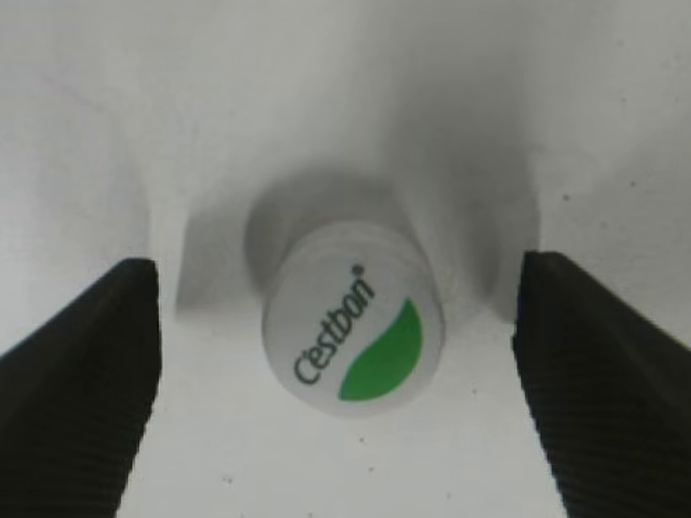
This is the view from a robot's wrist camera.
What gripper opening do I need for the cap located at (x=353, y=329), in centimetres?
3
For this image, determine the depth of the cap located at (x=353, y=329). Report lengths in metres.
0.11
